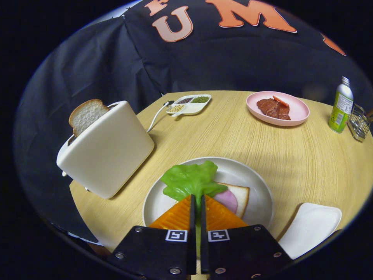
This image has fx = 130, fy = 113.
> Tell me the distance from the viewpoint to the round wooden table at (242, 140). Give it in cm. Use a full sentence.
Along the camera's viewing axis, the round wooden table at (242, 140) is 27.1cm out.
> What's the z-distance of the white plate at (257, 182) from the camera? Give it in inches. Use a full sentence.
From the viewpoint of this photo, the white plate at (257, 182) is 6.5in away.
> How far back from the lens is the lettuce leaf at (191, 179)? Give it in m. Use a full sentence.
The lettuce leaf at (191, 179) appears at a camera distance of 0.161m.
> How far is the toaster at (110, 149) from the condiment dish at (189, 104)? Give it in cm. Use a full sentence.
The distance from the toaster at (110, 149) to the condiment dish at (189, 104) is 34.3cm.
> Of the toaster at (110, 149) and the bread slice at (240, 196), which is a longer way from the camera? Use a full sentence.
Ranking the toaster at (110, 149) and the bread slice at (240, 196) by depth, the farther comes out as the toaster.
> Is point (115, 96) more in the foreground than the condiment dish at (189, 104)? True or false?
False.
